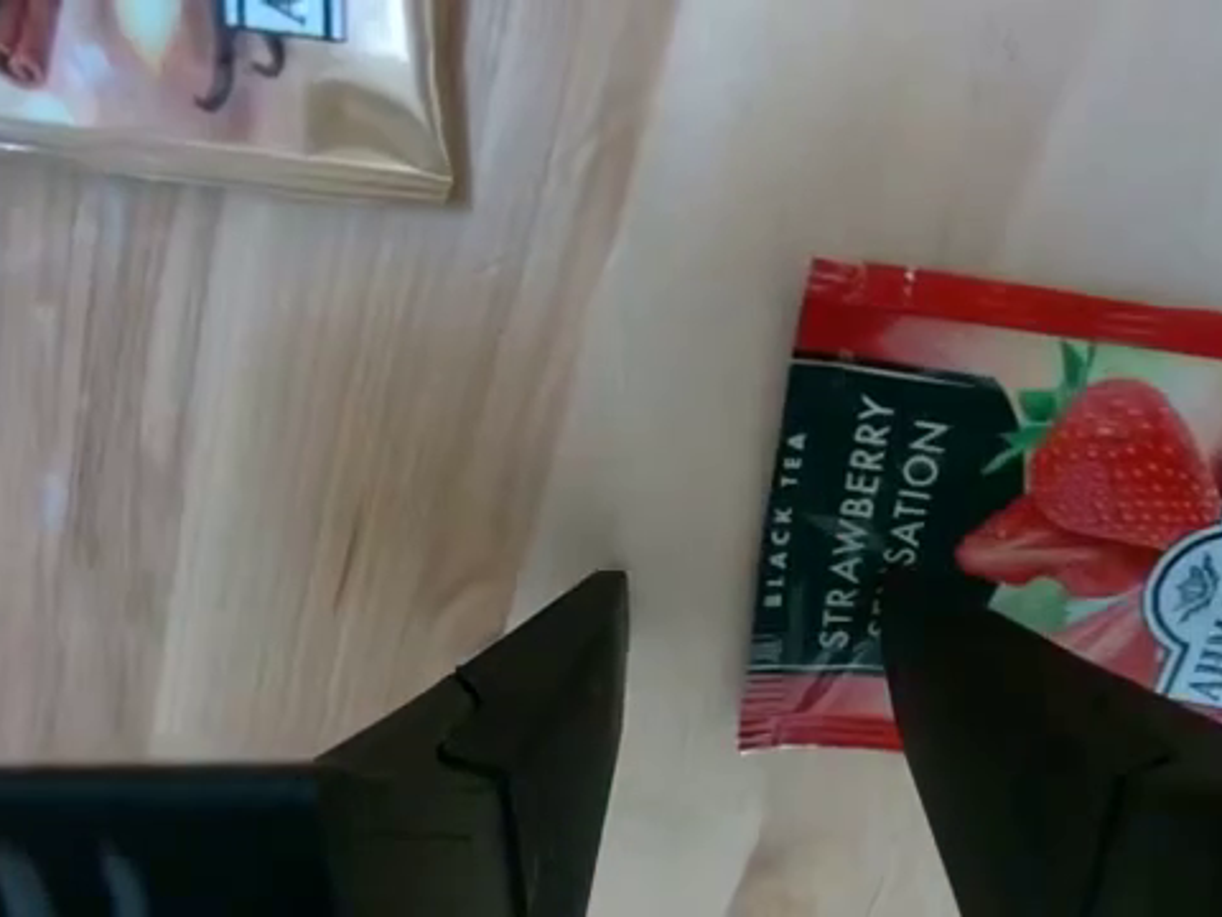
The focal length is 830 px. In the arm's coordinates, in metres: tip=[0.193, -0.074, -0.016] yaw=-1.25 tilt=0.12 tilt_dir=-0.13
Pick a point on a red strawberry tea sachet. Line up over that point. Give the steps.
Red strawberry tea sachet: pixel (1113, 574)
Going straight down, the gripper lands at: (761, 609)
Error right in the image ≈ 0.044 m
Error up in the image ≈ 0.006 m
Image right, in the arm's axes = (cos(yaw), sin(yaw)) = (cos(-1.25), sin(-1.25)) = (0.315, -0.949)
Image up, in the arm's axes = (-sin(yaw), cos(yaw)) = (0.949, 0.315)
Move = error right × image right + error up × image up = 0.044 × (0.315, -0.949) + 0.006 × (0.949, 0.315) = (0.020, -0.040) m
New position = tip + move = (0.193, -0.074) + (0.020, -0.040) = (0.213, -0.114) m
Distance to move = √(0.020² + (-0.040)²) = 0.045 m
Already lined up (within 0.02 m)? 0.045 ≥ 0.02, so no
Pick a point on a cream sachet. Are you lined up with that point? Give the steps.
Cream sachet: pixel (199, 90)
Going straight down, the gripper lands at: (761, 609)
Error right in the image ≈ -0.060 m
Error up in the image ≈ 0.062 m
Image right, in the arm's axes = (cos(yaw), sin(yaw)) = (cos(-1.25), sin(-1.25)) = (0.315, -0.949)
Image up, in the arm's axes = (-sin(yaw), cos(yaw)) = (0.949, 0.315)
Move = error right × image right + error up × image up = -0.060 × (0.315, -0.949) + 0.062 × (0.949, 0.315) = (0.040, 0.076) m
New position = tip + move = (0.193, -0.074) + (0.040, 0.076) = (0.233, 0.002) m
Distance to move = √(0.040² + 0.076²) = 0.086 m
Lined up (within 0.02 m)? 0.086 ≥ 0.02, so no
